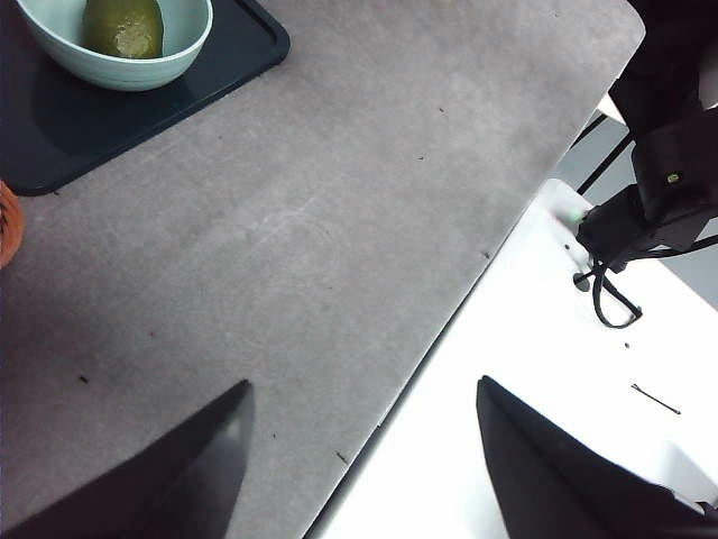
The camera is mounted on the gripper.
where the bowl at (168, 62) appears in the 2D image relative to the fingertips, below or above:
above
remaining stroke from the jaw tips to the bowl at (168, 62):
260 mm
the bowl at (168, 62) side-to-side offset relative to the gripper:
132 mm left
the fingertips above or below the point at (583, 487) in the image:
above
